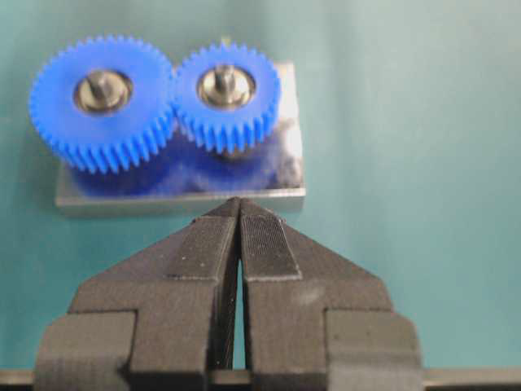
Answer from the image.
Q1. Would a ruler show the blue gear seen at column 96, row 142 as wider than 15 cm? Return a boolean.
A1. false

